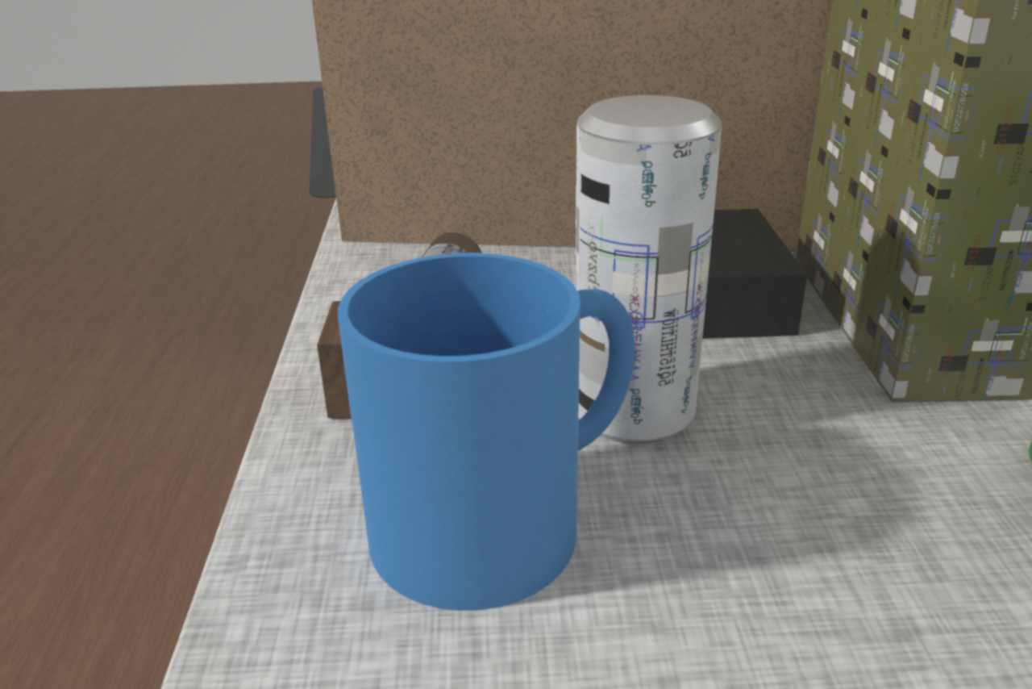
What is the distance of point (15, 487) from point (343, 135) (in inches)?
67.50

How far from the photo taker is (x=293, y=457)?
14.73 inches

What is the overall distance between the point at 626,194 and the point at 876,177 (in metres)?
0.155

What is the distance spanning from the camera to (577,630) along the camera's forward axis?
0.289 metres

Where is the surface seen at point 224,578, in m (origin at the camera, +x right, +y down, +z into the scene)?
(-0.101, 0.081, 0.313)

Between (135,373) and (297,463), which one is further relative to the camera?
(135,373)

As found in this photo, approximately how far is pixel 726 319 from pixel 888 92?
4.98 inches

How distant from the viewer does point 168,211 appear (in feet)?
10.923

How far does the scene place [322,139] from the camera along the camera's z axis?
0.777 metres

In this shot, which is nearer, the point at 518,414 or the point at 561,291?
the point at 518,414

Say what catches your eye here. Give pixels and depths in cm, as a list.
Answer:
- box (751, 279): 43.9 cm

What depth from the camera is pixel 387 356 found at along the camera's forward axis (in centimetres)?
25.6

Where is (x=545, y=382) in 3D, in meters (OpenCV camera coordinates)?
(0.009, 0.011, 0.266)

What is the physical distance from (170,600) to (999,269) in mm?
1559

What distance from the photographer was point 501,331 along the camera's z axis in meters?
0.326

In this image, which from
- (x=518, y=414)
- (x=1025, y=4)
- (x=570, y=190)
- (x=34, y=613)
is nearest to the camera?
(x=518, y=414)

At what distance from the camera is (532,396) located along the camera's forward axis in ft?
0.868

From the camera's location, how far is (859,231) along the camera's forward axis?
1.417ft
